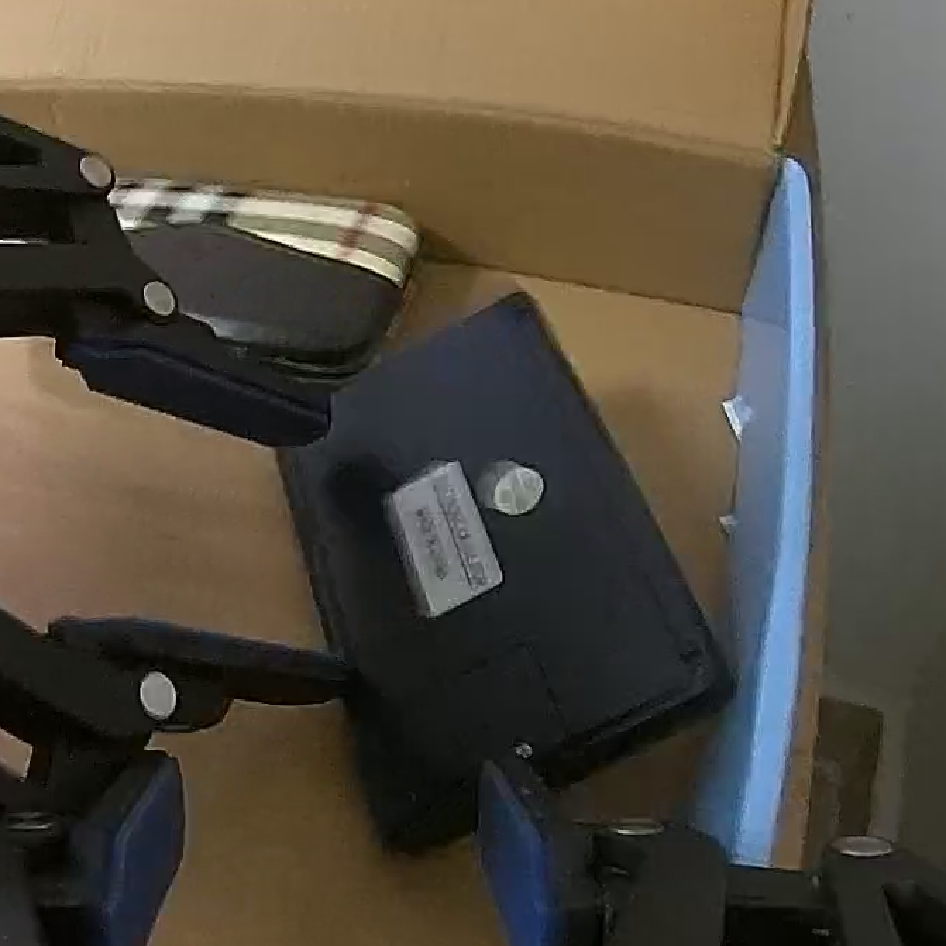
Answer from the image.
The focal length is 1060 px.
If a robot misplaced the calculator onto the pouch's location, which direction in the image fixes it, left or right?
Right.
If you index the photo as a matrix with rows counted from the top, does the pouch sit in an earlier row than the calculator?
Yes.
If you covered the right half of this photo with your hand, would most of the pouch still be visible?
Yes.
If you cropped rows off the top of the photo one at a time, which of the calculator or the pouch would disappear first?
The pouch.
